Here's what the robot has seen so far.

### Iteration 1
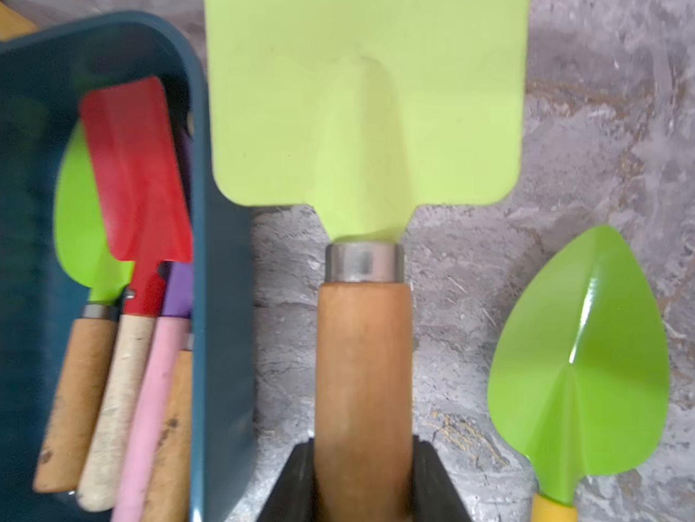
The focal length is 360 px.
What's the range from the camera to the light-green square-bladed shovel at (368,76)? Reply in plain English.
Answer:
The depth at the light-green square-bladed shovel at (368,76) is 90 mm.

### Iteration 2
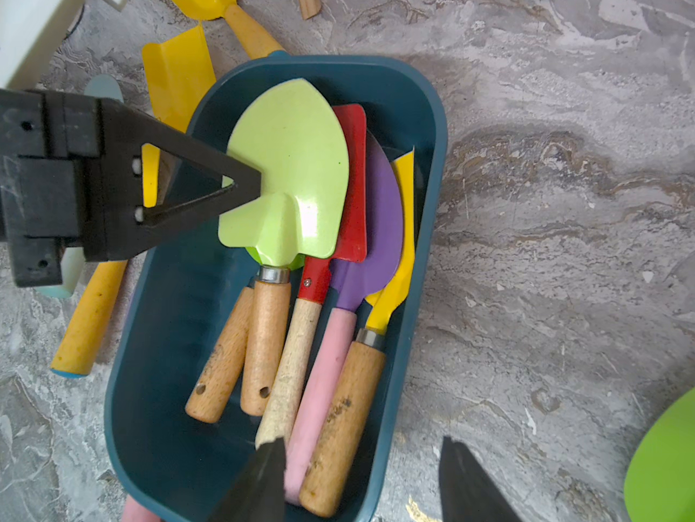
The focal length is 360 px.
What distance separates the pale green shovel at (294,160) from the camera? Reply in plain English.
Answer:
The camera's distance to the pale green shovel at (294,160) comes out to 216 mm.
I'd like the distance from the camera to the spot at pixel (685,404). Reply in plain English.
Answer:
The spot at pixel (685,404) appears at a camera distance of 169 mm.
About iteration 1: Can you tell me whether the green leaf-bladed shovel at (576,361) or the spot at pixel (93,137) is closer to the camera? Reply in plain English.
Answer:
In the depth comparison of the green leaf-bladed shovel at (576,361) and the spot at pixel (93,137), the closer one is the green leaf-bladed shovel at (576,361).
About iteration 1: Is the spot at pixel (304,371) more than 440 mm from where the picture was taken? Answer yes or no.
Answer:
no

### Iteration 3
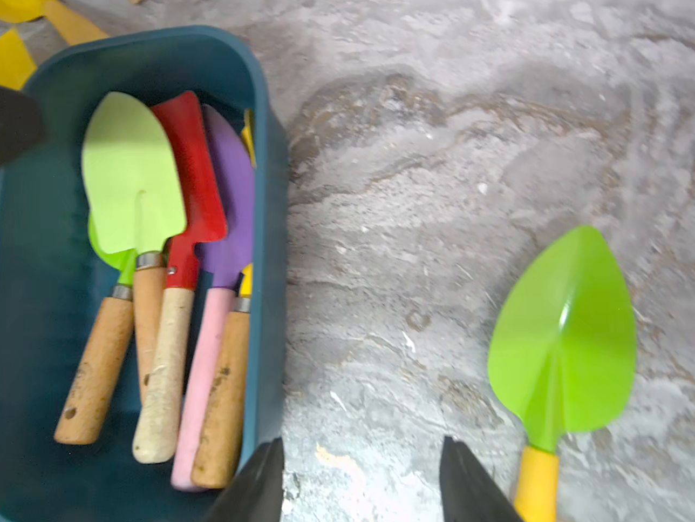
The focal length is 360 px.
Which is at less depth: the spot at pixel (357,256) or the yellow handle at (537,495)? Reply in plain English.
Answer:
Comparing the spot at pixel (357,256) with the yellow handle at (537,495), the nearer to the camera is the yellow handle at (537,495).
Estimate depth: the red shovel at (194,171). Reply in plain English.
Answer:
Measured from the camera, the red shovel at (194,171) is 239 mm away.

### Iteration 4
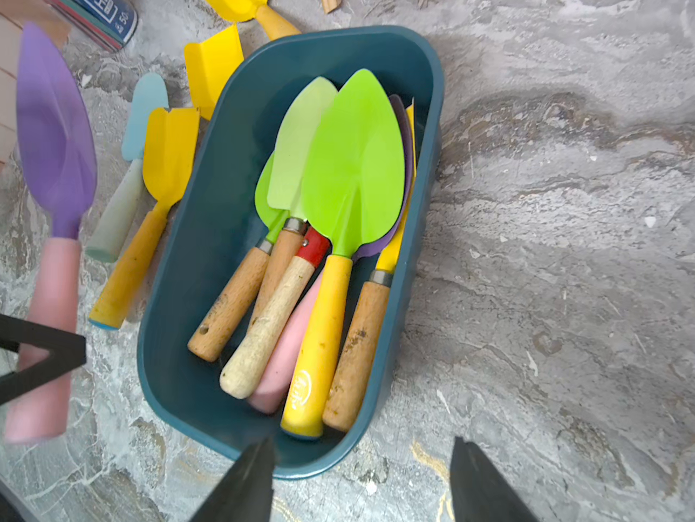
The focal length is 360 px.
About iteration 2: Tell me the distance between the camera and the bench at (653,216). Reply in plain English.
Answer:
Looking through the camera, the bench at (653,216) is about 197 mm away.
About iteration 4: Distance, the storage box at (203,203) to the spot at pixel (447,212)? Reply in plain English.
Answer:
The spot at pixel (447,212) lies at a distance from the storage box at (203,203) of about 172 mm.
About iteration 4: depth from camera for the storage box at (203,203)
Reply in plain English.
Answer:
The estimated depth of the storage box at (203,203) from the camera is 264 mm.
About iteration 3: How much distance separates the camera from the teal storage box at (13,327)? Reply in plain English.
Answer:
The estimated depth of the teal storage box at (13,327) from the camera is 218 mm.
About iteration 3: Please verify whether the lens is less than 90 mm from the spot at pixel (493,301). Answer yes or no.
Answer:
no
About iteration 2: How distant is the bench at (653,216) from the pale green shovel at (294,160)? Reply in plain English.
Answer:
A string stretched from the pale green shovel at (294,160) to the bench at (653,216) would measure 209 mm.
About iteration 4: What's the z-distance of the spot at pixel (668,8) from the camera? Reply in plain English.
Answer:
The image puts the spot at pixel (668,8) at a depth of 218 mm.
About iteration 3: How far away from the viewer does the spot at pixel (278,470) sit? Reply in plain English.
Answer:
The distance between the lens and the spot at pixel (278,470) is 93 mm.
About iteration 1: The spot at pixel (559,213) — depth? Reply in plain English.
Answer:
The spot at pixel (559,213) appears at a camera distance of 175 mm.
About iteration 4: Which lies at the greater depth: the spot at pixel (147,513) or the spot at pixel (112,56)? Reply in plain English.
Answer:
From the camera's viewpoint, the farther of the spot at pixel (147,513) and the spot at pixel (112,56) is the spot at pixel (112,56).
